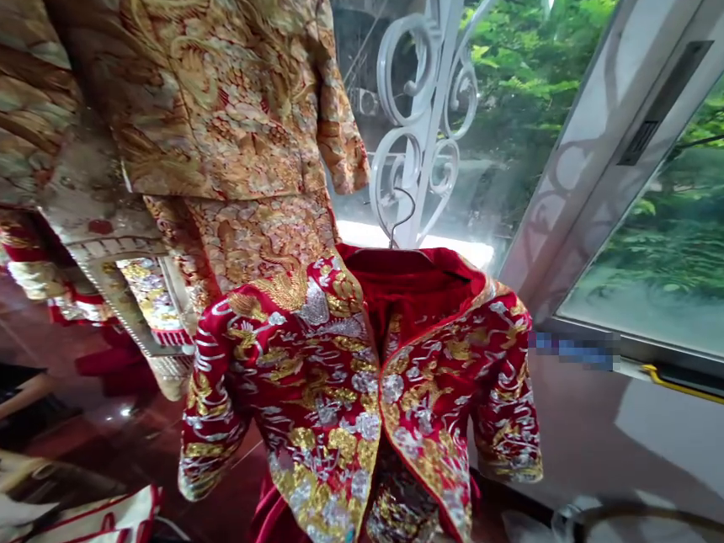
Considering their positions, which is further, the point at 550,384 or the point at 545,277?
the point at 550,384

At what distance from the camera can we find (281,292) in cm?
30.5

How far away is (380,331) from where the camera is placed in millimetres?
351

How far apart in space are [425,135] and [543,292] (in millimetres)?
533

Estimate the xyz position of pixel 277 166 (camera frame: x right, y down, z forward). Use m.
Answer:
(-0.147, -0.244, 0.495)

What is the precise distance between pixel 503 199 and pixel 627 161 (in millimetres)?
195

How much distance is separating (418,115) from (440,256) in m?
0.202

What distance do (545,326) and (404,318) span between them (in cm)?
54.2

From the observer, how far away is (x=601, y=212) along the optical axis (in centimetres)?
46.5

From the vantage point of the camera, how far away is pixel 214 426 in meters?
0.373

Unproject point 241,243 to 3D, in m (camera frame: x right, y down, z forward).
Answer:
(-0.213, -0.066, 0.502)

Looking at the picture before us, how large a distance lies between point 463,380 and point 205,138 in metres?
0.588

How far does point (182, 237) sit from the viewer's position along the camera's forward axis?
1.478 feet

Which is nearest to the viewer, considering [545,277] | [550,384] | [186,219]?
[186,219]

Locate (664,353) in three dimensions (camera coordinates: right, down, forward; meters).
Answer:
(0.656, 0.236, 0.530)

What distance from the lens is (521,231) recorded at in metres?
0.563

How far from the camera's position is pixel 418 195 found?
34.6cm

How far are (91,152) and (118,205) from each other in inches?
3.56

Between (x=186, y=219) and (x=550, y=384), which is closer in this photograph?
(x=186, y=219)

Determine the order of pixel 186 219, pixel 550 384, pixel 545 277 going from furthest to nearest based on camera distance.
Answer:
pixel 550 384 → pixel 545 277 → pixel 186 219

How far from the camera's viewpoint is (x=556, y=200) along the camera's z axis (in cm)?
49.6

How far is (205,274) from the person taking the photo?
489mm
